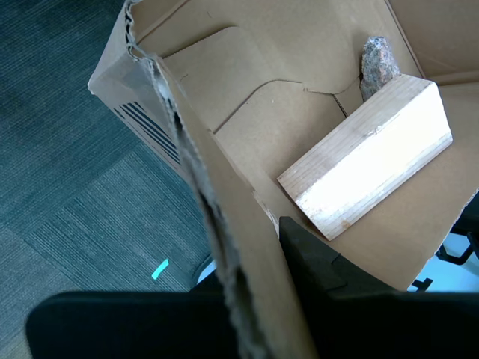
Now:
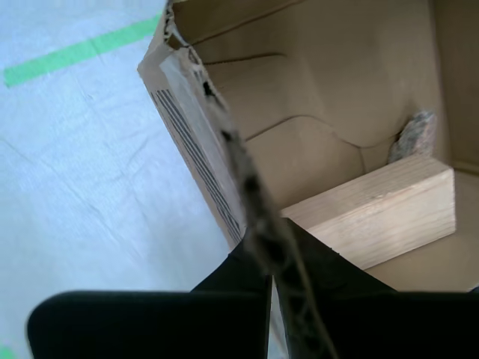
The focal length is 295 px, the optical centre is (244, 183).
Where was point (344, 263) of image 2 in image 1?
on the gripper
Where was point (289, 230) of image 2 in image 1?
on the gripper
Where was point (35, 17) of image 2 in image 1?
out of view
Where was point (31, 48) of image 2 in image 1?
out of view
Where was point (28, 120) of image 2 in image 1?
out of view
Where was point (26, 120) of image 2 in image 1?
out of view
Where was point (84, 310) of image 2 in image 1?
on the gripper
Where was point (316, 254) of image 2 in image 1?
on the gripper
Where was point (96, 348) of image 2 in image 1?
on the gripper
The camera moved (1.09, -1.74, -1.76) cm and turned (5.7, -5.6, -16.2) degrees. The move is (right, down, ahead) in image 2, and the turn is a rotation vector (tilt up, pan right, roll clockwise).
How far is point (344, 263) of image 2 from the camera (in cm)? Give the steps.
Same point in image 1: it moves with the camera, so can't triangulate
Depth by eye ≈ 6.9 cm
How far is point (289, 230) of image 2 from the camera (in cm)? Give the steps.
Same point in image 1: it moves with the camera, so can't triangulate
Depth by eye ≈ 9.2 cm
